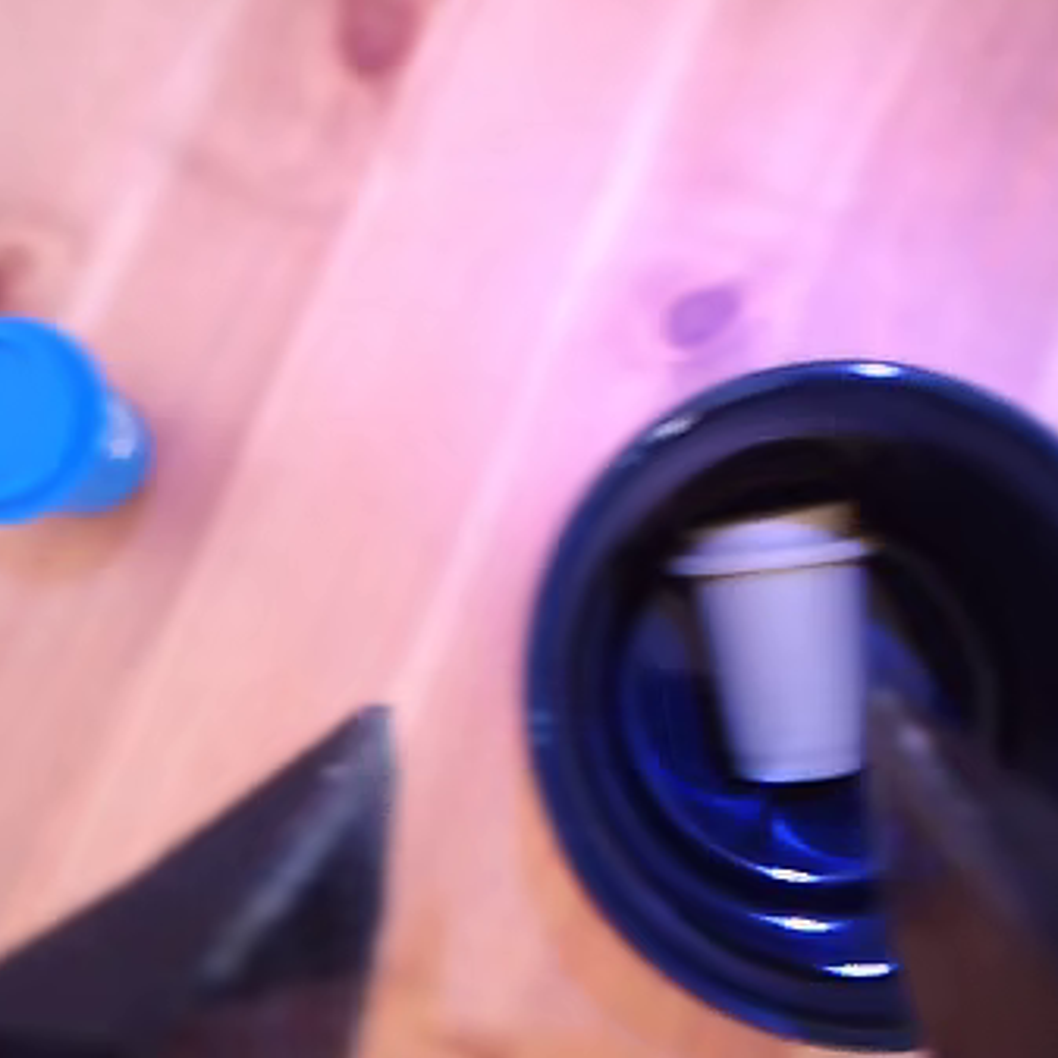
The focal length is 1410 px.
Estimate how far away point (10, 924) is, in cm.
27.1
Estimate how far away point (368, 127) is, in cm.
29.2
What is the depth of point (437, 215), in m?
0.288
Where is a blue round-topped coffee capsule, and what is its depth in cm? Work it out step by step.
Pixel: (10, 425)
Edge pixels: (25, 318), (25, 519)
Span in the image = 519 − 318 = 201 px
True span ≈ 3.5 cm
Depth = focal length × true span ÷ span in the image = 1410 × 3.5 ÷ 201 = 24.6 cm
